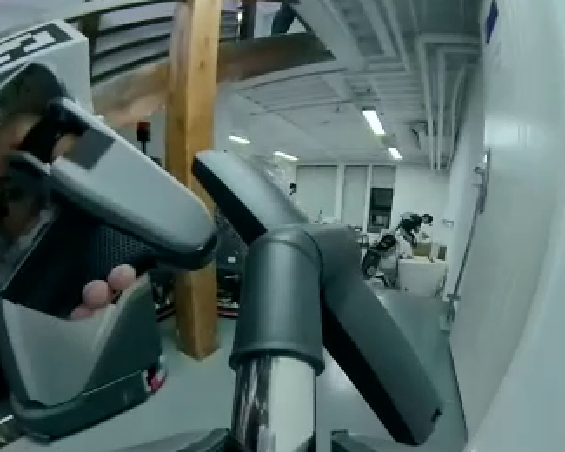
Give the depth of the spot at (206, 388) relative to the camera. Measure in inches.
~37.6 inches.

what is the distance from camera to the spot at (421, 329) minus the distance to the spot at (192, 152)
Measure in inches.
~23.0 inches.

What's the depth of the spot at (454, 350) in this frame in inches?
~47.5 inches.

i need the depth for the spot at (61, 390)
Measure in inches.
~23.1 inches.

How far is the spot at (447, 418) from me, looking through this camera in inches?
~29.9 inches.

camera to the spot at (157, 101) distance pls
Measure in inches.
~44.1 inches.

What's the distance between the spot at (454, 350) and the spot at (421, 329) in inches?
~19.6 inches.

